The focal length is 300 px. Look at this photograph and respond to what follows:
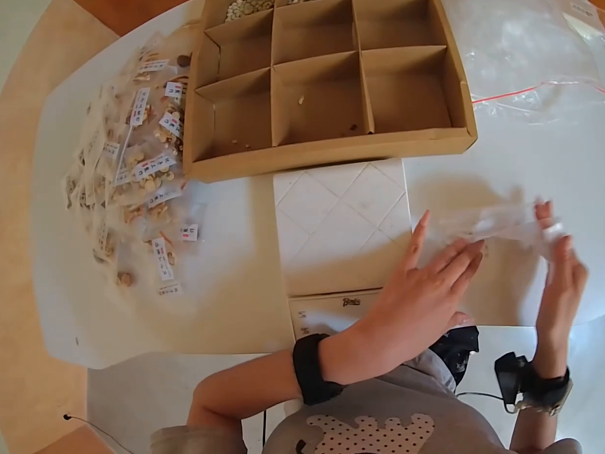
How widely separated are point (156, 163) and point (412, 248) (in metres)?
0.284

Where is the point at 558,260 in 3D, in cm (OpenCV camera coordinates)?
(22.4, 3.1, 19.4)

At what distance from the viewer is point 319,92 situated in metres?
0.319

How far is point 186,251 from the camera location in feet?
1.121

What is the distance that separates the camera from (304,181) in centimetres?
29.6

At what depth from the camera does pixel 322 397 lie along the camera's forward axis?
0.713ft

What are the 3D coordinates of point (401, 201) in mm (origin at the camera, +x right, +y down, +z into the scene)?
(93, -24, 272)

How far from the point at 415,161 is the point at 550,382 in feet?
0.946

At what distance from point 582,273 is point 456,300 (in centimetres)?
13.1

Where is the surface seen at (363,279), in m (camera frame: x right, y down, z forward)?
(0.057, 0.050, 0.278)

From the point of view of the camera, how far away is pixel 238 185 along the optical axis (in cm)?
34.9

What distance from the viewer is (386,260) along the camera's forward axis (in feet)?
0.895

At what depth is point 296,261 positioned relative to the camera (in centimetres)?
29.2

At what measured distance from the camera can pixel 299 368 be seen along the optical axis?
227 mm

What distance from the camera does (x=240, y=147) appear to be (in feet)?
1.106

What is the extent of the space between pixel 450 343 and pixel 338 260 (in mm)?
297

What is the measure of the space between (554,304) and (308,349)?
0.227m

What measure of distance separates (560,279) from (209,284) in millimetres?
372
